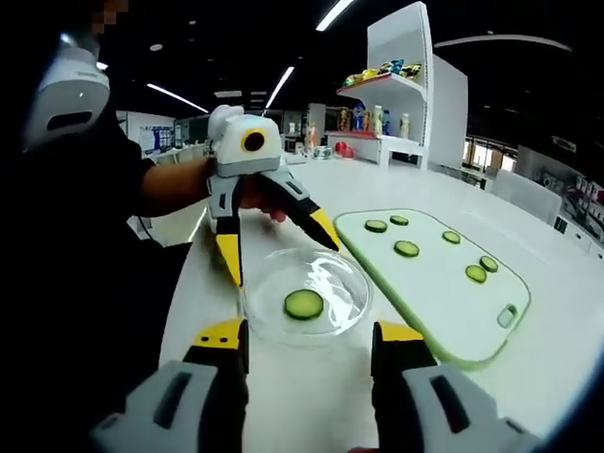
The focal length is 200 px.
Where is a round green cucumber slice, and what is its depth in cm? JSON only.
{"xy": [303, 306], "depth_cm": 14.9}
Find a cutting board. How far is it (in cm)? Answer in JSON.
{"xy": [466, 318], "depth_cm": 12.4}
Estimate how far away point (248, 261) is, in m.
0.210
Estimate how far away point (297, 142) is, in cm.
125.6
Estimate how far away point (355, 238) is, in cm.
25.2
